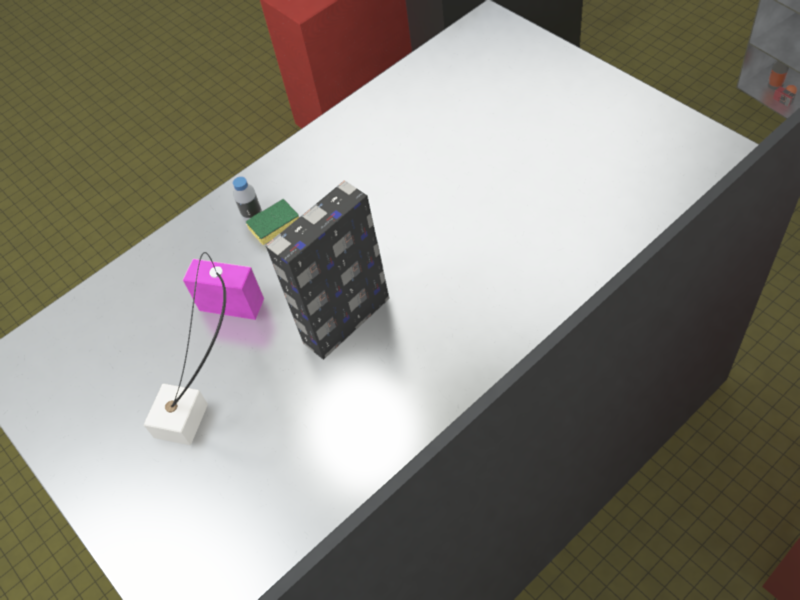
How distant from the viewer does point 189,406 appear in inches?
61.14

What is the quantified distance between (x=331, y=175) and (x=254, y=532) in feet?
2.706

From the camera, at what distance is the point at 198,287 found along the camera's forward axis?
1665 mm

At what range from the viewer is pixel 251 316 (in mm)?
1707

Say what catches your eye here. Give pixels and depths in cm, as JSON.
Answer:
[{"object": "sponge", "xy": [272, 221], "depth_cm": 183.1}]

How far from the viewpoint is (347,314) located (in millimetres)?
1620

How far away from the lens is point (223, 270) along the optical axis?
5.440 ft

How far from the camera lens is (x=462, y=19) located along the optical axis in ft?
7.180

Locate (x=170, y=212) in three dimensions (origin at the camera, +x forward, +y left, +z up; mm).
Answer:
(3137, 840, 320)

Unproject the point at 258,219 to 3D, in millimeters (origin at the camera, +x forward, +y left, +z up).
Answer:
(1838, 304, 173)

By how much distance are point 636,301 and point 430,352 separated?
1.285 feet

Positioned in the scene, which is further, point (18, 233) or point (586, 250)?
point (18, 233)

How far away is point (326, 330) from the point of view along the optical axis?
1.594 meters

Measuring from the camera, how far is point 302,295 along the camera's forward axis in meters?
1.474

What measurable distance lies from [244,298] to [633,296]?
0.725 m

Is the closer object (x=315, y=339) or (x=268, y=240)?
(x=315, y=339)

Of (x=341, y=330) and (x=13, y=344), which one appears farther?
(x=13, y=344)

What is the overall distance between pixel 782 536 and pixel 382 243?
1334mm
